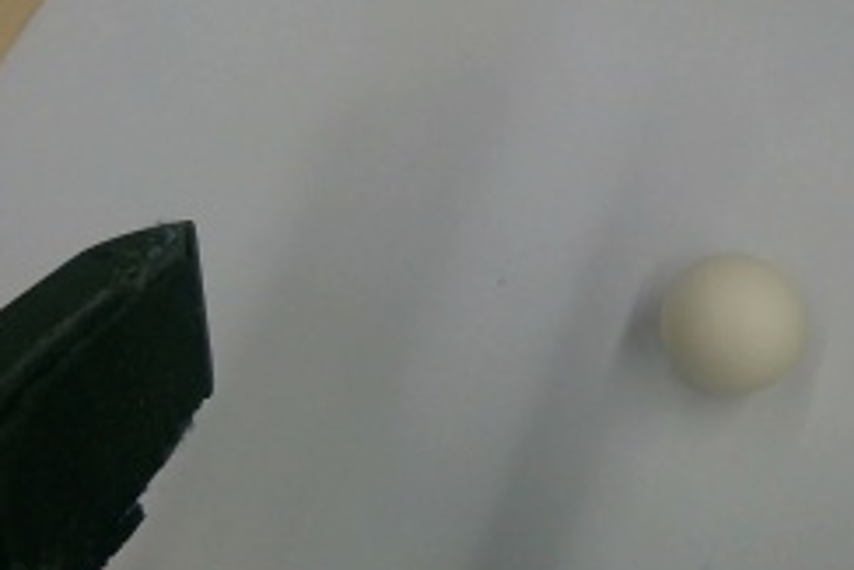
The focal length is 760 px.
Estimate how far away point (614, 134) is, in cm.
27.4
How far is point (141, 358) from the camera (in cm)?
7.0
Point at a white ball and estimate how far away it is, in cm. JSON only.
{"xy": [729, 309], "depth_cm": 20.5}
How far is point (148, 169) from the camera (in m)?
0.297
